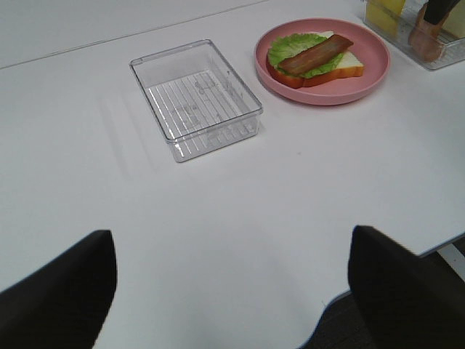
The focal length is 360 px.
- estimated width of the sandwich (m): 0.13
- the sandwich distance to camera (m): 0.56
